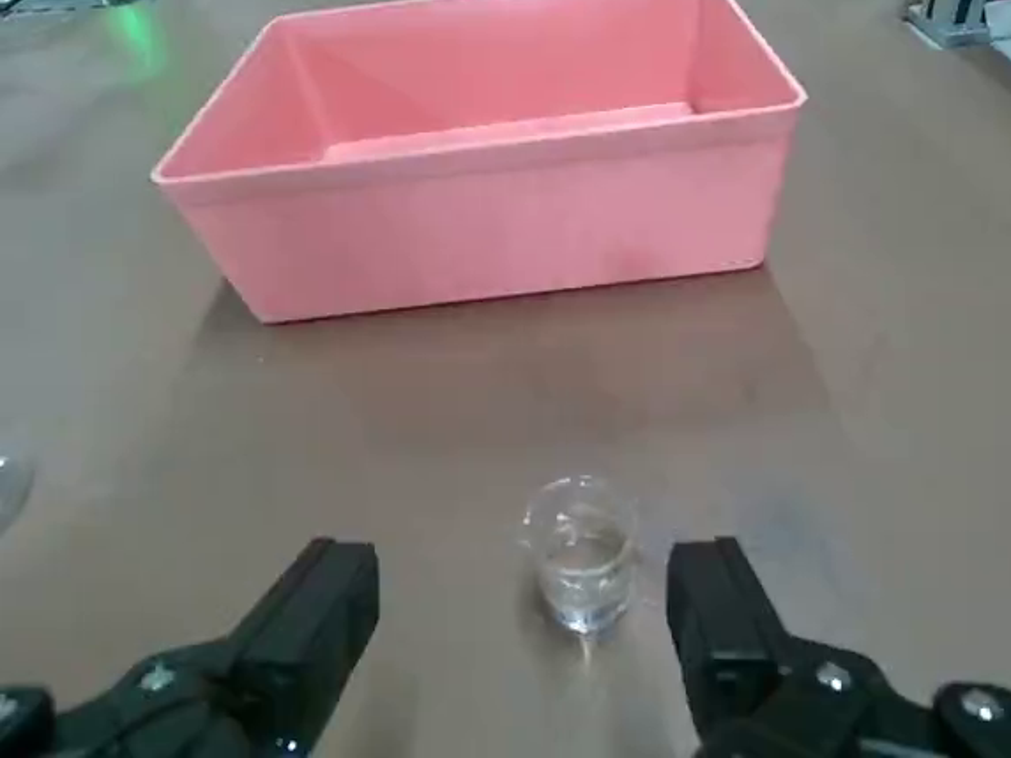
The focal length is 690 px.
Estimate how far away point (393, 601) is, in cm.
26.8
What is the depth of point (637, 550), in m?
0.274
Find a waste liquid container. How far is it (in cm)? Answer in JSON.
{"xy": [476, 156], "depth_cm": 32.3}
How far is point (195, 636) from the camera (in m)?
0.265
